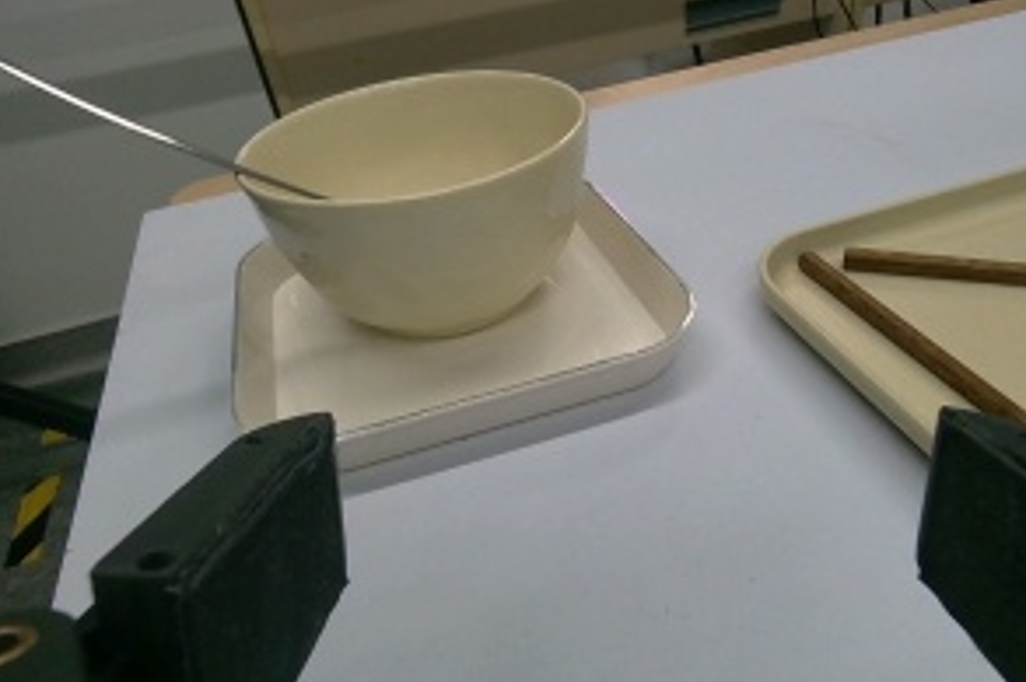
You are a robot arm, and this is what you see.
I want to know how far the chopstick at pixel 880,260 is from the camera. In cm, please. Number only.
27.3
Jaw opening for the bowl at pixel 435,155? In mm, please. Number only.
103
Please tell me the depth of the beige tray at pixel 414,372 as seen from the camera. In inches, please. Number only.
10.2
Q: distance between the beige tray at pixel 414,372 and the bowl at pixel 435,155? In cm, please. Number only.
10.5
